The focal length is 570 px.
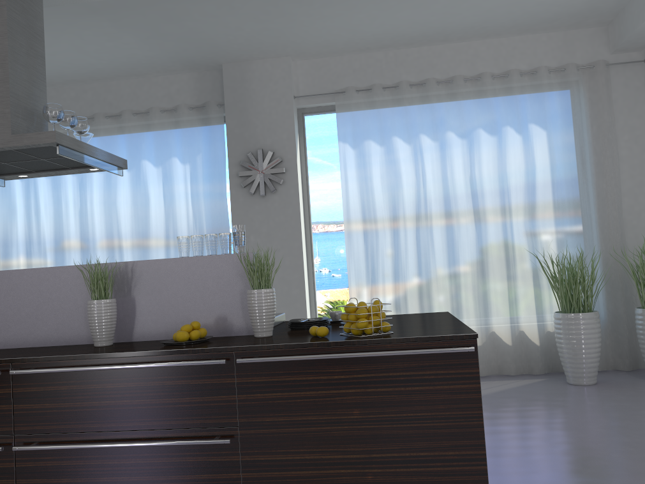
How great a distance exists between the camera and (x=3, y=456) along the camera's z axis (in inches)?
106

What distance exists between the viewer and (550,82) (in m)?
5.80

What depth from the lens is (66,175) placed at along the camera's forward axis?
21.1ft

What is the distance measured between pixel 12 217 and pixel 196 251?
4.40 m

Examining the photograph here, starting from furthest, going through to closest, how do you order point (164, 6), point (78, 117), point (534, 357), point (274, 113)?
point (274, 113) → point (534, 357) → point (164, 6) → point (78, 117)

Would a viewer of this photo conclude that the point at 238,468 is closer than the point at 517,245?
Yes

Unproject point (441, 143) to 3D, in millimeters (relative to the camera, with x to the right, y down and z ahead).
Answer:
(1235, -1019, 5891)

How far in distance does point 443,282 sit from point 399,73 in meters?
2.27

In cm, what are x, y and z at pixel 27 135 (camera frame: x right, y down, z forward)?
(-174, -63, 334)

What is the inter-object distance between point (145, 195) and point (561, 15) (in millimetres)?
4676

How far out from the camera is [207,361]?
2551mm

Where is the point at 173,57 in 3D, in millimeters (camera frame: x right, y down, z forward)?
(-1548, -1917, 5897)

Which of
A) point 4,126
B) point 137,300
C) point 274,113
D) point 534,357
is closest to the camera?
point 137,300

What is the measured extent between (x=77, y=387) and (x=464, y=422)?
5.86ft

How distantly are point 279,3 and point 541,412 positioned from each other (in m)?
3.96

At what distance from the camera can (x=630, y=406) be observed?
4.28m

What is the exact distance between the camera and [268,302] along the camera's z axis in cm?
290

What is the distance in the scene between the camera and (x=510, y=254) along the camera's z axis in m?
5.78

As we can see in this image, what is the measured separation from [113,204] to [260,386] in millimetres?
4423

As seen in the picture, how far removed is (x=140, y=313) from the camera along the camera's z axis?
10.3 feet

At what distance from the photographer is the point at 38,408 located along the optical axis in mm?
2684

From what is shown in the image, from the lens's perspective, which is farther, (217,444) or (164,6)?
(164,6)
